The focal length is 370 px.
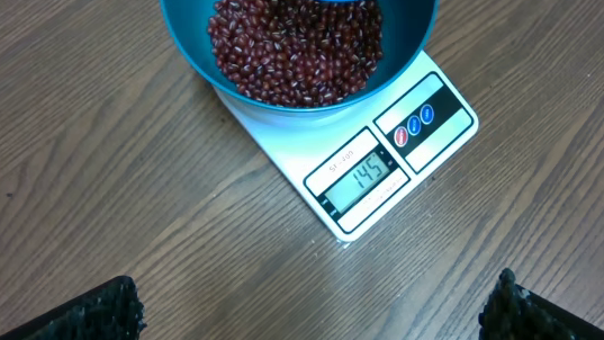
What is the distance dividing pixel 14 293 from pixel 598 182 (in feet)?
1.585

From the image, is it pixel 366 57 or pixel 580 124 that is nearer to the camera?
pixel 366 57

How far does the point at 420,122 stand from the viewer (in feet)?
0.948

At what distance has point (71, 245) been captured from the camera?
0.961 feet

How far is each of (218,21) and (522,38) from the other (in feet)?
0.873

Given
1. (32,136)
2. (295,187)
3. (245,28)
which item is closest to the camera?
(245,28)

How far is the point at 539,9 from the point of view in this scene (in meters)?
0.324

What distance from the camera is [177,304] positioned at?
28.6 cm

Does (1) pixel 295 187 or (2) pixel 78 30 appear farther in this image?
(2) pixel 78 30

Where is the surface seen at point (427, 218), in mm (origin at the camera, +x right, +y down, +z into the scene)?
(104, 40, 295)

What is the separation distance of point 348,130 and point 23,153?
0.263m

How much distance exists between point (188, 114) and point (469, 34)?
10.13 inches

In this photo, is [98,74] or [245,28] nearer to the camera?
[245,28]

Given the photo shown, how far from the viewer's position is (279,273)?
28.9 centimetres

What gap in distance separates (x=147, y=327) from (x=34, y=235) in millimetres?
115

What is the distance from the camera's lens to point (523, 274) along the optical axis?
289 mm

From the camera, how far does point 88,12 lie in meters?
0.324

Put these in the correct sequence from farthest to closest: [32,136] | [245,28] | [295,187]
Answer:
[32,136] → [295,187] → [245,28]

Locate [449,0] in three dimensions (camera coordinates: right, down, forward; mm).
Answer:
(135, -155, 325)

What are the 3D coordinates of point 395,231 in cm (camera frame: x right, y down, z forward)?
(7.6, 5.0, 29.4)

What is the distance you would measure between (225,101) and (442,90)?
17.4cm

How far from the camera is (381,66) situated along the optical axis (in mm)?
260

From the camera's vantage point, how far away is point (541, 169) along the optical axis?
0.989ft
